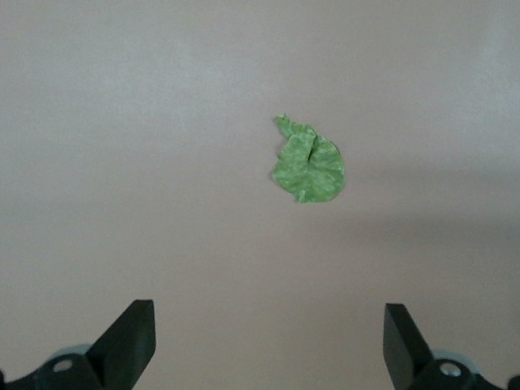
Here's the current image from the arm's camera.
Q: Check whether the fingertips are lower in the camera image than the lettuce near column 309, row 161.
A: yes
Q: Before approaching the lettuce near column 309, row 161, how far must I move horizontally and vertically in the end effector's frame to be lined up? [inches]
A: 1.2 in right, then 1.8 in up
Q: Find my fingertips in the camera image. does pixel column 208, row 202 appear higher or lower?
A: higher
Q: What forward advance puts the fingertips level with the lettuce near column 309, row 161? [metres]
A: about 0.439 m
